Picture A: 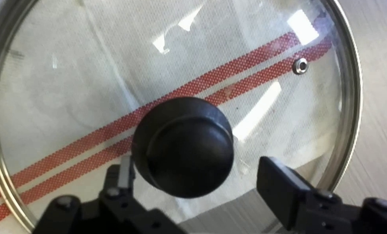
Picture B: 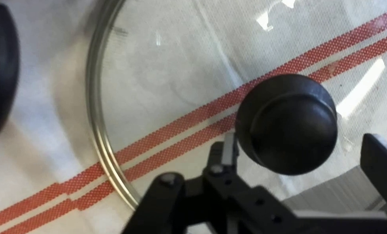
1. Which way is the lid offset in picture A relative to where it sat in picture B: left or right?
Left.
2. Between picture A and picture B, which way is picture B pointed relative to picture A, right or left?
Left.
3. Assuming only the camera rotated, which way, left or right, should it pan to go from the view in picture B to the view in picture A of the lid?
Right.
